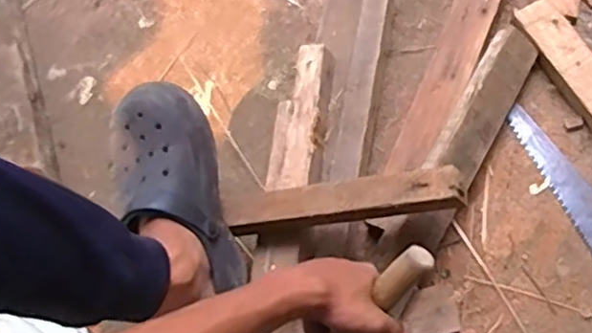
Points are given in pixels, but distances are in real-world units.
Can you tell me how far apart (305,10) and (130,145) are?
382 millimetres

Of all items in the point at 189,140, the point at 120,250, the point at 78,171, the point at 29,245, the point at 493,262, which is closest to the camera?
the point at 29,245

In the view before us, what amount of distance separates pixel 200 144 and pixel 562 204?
1.562 ft

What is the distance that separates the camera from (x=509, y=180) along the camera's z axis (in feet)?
2.849

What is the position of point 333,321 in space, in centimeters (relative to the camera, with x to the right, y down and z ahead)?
(3.4, 13.3, 56.7)

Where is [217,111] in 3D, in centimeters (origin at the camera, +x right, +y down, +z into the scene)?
(-11.1, -8.2, 100.1)

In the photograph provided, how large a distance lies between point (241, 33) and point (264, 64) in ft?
0.220

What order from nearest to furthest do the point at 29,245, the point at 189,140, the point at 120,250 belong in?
the point at 29,245, the point at 120,250, the point at 189,140

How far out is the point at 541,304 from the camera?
81.3 centimetres

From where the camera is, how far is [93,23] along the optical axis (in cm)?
110.2

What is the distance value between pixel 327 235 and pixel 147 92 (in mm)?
274

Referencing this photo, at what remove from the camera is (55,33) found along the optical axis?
1.106 meters

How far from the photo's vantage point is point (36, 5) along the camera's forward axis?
3.717 feet

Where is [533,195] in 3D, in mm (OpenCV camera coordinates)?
(323, 40, 854)

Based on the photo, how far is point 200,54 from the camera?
1.038 metres

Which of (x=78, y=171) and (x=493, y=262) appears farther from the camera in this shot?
(x=78, y=171)

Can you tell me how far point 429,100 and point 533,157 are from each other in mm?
164

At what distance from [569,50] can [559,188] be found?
0.196 meters

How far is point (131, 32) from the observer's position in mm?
1082

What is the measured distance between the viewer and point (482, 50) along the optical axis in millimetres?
894

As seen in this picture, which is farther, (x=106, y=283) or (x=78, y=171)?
(x=78, y=171)

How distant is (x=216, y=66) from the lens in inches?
40.33

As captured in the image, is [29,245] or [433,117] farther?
[433,117]
